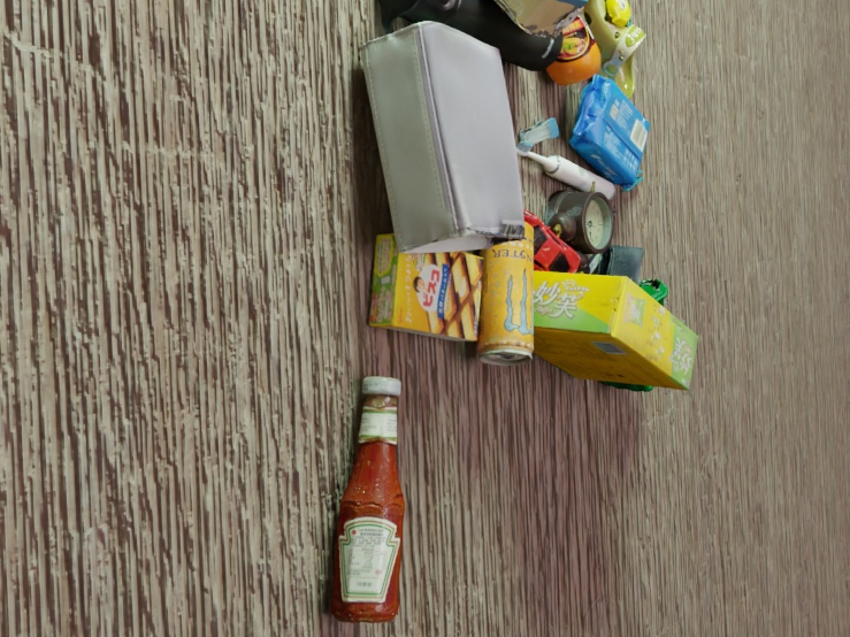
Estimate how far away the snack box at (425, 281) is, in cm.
102.2
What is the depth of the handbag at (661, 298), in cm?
136.0
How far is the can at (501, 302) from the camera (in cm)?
109.8
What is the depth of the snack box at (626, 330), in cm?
118.9
